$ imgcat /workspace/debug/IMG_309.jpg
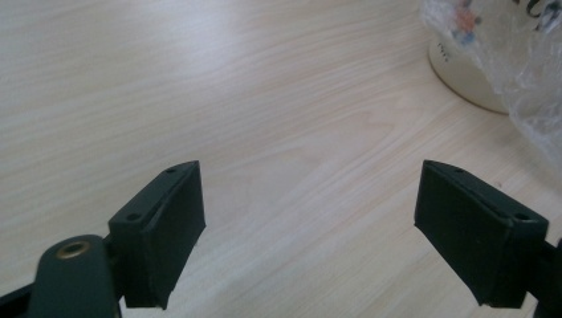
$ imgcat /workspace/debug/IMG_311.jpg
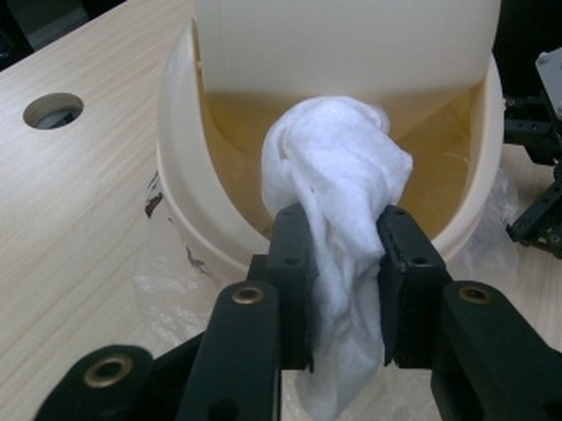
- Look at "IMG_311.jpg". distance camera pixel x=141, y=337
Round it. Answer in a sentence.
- Pixel x=141, y=337 is at a depth of 24 centimeters.
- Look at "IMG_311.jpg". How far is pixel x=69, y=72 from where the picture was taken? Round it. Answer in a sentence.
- From the lens, pixel x=69, y=72 is about 39 centimeters away.
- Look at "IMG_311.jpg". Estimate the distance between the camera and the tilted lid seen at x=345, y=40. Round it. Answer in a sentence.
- The distance from the camera to the tilted lid seen at x=345, y=40 comes out to 12 centimeters.
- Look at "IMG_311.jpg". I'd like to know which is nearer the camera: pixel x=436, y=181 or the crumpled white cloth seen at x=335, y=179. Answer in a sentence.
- Between pixel x=436, y=181 and the crumpled white cloth seen at x=335, y=179, the one more in the foreground is the crumpled white cloth seen at x=335, y=179.
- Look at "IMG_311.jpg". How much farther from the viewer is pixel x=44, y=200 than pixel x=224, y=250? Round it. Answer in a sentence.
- Depth-wise, pixel x=44, y=200 exceeds pixel x=224, y=250 by 19 centimeters.
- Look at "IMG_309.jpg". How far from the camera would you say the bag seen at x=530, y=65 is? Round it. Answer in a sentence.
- In camera coordinates, the bag seen at x=530, y=65 has a depth of 21 centimeters.
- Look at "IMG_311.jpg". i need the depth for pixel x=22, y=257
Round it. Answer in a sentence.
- Pixel x=22, y=257 is at a depth of 27 centimeters.
